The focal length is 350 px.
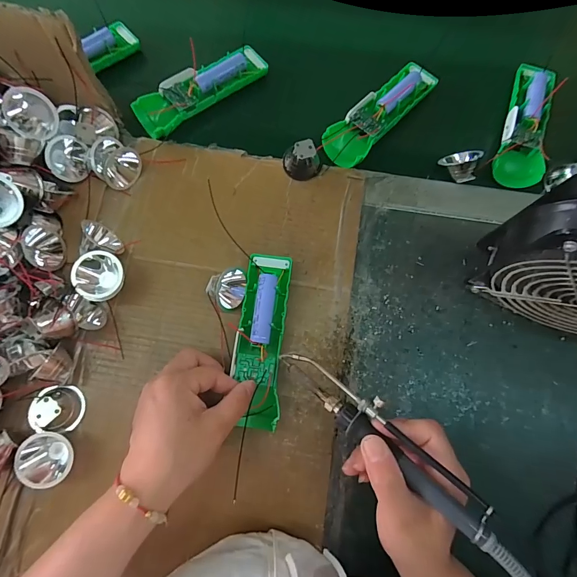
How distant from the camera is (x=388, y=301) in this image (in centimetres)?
36.0

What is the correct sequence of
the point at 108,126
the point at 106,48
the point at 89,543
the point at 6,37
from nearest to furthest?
1. the point at 89,543
2. the point at 6,37
3. the point at 108,126
4. the point at 106,48

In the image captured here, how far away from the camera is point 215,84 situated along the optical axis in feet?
1.270

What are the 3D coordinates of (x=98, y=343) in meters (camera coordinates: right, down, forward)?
(-0.185, 0.054, 0.344)

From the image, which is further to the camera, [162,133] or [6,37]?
[162,133]

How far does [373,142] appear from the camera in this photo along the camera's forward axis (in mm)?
376

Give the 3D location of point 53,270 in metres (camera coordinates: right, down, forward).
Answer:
(-0.230, -0.017, 0.344)

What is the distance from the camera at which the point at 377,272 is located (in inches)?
14.44

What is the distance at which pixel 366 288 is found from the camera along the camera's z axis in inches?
14.26

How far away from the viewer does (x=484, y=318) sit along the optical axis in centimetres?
35.3

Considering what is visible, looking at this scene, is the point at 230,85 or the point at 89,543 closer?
the point at 89,543

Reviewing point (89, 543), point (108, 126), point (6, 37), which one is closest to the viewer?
point (89, 543)

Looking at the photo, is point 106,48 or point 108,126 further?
point 106,48

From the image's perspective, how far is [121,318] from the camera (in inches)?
13.78

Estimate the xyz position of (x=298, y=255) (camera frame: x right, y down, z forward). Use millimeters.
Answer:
(10, -34, 363)

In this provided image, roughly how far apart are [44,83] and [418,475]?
0.448m

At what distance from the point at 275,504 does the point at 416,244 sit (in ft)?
0.929

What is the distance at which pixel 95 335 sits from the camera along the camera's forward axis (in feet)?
1.133

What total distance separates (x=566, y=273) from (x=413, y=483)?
18.4 cm

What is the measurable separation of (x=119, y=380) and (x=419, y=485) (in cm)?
27.0

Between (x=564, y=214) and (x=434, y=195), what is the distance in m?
0.137

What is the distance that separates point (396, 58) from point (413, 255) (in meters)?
0.247

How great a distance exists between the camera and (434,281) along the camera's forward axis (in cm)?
36.2
